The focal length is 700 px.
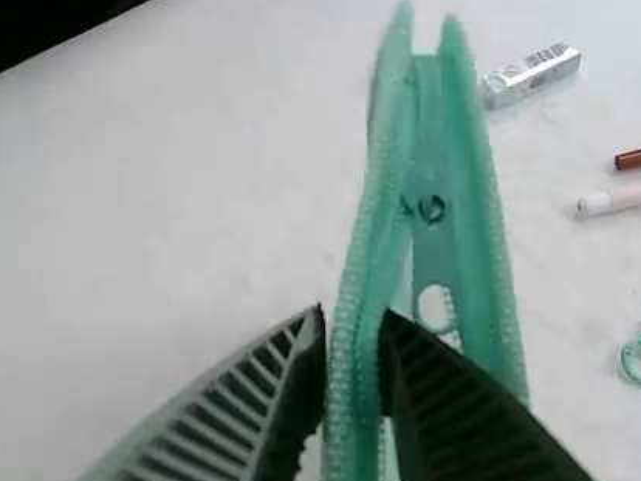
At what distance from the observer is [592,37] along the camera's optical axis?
41.7 cm

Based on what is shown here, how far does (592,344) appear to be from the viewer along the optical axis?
0.328 m

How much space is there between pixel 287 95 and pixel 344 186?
82 millimetres

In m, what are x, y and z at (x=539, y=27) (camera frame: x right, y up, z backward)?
(0.139, 0.135, -0.429)

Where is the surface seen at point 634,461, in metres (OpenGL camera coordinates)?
(0.135, -0.095, -0.300)

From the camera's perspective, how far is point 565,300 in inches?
13.40

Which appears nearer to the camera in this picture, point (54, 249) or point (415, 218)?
point (415, 218)

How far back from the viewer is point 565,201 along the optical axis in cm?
36.6

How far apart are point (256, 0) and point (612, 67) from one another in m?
0.245

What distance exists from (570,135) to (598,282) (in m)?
0.091

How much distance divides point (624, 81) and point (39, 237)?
1.159ft

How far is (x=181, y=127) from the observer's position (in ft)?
1.448

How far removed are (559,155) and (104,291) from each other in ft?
0.858

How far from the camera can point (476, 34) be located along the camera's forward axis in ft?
1.432

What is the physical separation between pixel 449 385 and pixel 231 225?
29.5cm

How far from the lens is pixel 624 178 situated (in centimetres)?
36.6

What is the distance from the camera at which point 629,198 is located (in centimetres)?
35.5

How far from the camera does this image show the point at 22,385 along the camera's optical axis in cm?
37.5

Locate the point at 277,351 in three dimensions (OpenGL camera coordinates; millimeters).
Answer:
(-7, -19, -119)

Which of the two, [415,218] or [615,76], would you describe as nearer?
[415,218]

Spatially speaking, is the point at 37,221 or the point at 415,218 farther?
the point at 37,221
